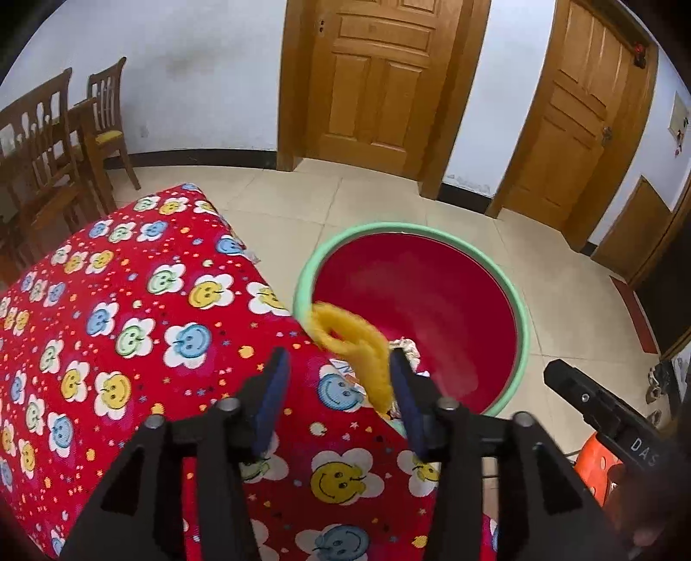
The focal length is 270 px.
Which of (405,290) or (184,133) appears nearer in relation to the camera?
(405,290)

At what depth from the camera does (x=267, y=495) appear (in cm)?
10.6

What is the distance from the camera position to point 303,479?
0.116 m

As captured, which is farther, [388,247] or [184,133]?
[184,133]

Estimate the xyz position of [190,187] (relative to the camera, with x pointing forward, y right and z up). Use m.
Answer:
(0.299, -0.205, 0.132)

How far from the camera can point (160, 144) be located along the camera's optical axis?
1382 millimetres

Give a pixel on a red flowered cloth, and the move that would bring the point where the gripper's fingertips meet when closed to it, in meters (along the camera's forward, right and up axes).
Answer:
[130, 328], offset (0.026, -0.165, 0.001)

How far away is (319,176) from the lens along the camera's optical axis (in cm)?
148.6

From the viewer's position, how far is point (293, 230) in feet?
3.725

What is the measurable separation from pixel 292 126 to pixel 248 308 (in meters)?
1.472

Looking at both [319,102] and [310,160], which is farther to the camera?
[310,160]

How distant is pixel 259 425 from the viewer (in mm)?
70

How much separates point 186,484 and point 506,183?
173.9 centimetres

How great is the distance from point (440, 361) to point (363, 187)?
1266 millimetres

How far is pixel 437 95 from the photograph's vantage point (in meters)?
1.175

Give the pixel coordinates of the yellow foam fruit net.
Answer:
(352,345)

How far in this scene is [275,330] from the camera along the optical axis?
0.572ft

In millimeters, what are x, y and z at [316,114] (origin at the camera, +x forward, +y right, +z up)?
(1398, -163, 1065)

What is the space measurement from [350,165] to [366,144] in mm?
187
